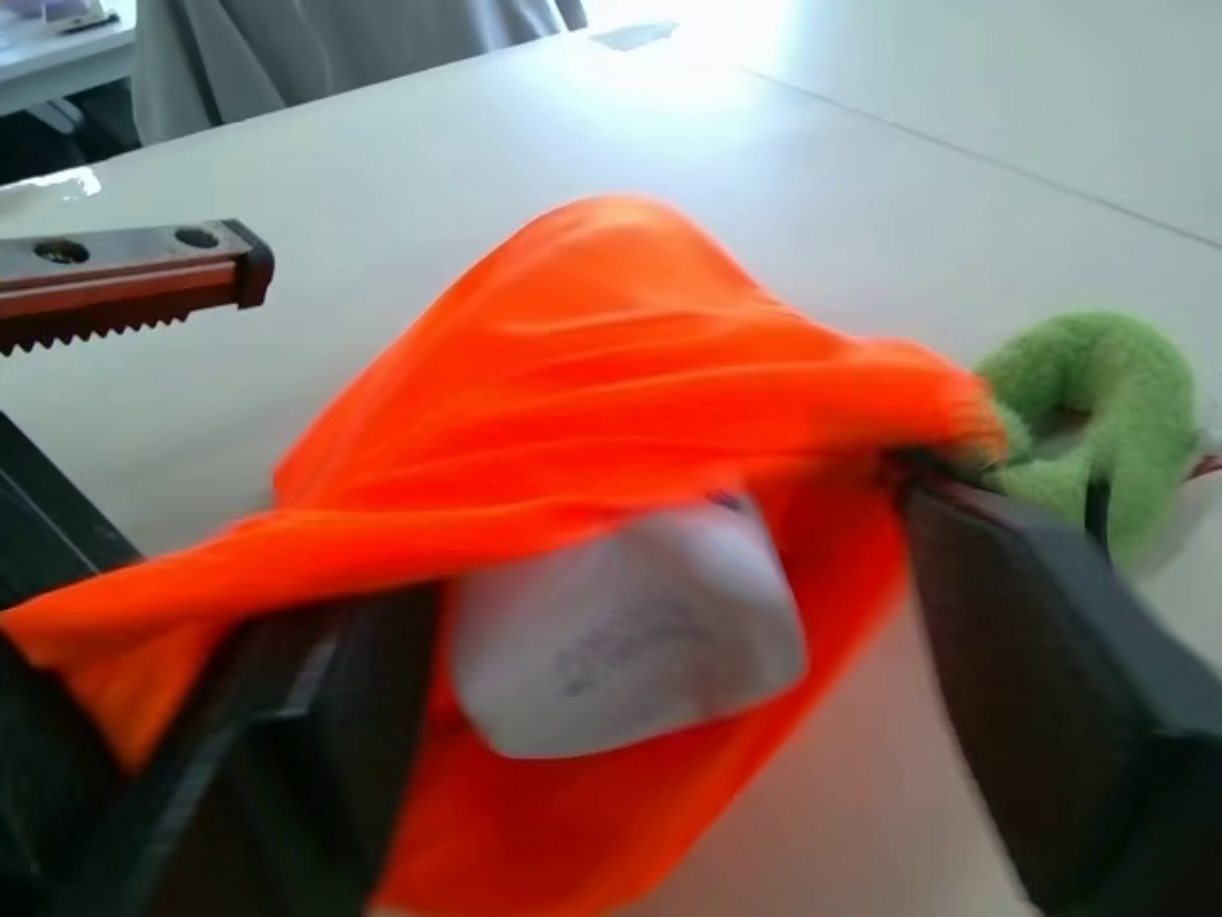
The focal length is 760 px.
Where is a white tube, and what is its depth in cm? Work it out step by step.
Pixel: (631, 631)
Opposite edges: (452, 684), (788, 586)
Size in the image = sqrt((788 - 452)**2 + (684 - 586)**2) = 350 px
Actual size ~ 4.1 cm
Depth = focal length * actual size / size in the image = 760 * 4.1 / 350 = 8.9 cm
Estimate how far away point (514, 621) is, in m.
0.081
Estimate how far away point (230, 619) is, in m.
0.065
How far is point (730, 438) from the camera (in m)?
0.085
